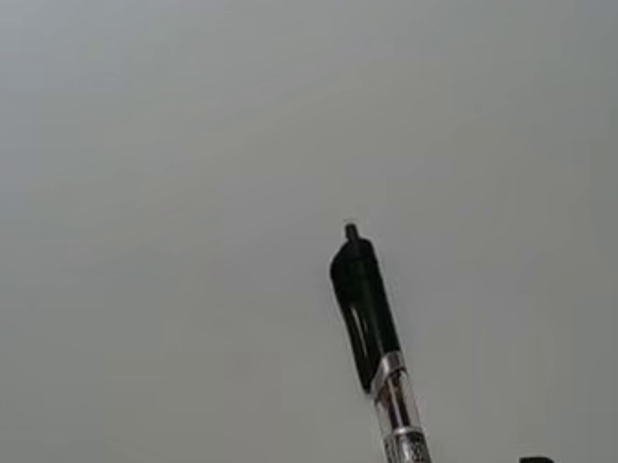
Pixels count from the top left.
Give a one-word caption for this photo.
Pen

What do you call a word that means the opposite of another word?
An antonym

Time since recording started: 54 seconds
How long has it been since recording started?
54 seconds

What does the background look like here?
It is a plain, smooth grey surface.

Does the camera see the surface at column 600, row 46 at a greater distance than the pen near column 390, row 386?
yep

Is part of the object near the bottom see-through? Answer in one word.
Yes

